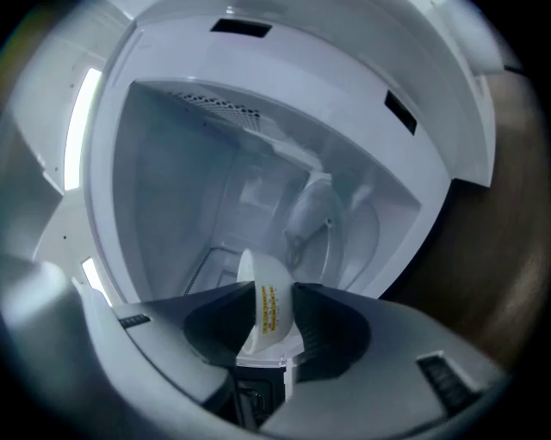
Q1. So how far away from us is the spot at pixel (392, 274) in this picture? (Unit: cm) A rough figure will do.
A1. 8 cm

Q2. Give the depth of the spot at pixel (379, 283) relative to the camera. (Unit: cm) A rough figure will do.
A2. 8 cm

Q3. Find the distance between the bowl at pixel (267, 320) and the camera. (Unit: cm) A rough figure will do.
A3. 8 cm

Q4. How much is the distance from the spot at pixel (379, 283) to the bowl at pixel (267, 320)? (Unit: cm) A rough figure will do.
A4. 9 cm

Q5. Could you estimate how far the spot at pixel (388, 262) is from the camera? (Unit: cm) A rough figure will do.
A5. 8 cm

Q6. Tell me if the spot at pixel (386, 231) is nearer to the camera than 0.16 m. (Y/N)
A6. Y

